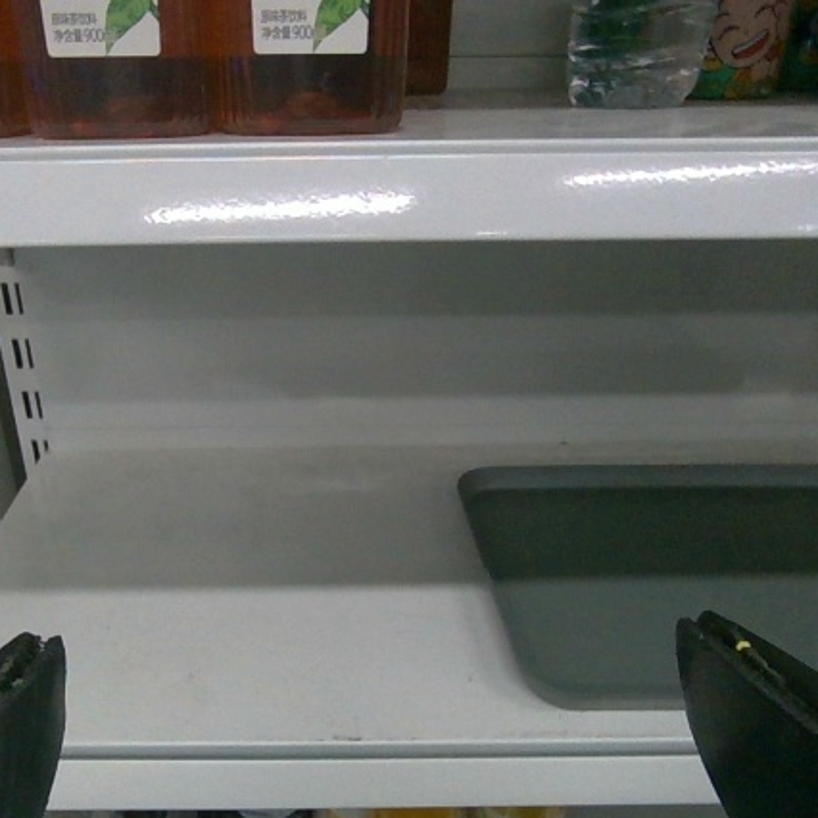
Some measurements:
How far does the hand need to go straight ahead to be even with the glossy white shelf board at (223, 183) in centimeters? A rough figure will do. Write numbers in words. Eighteen centimetres
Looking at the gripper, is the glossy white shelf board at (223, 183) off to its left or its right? Left
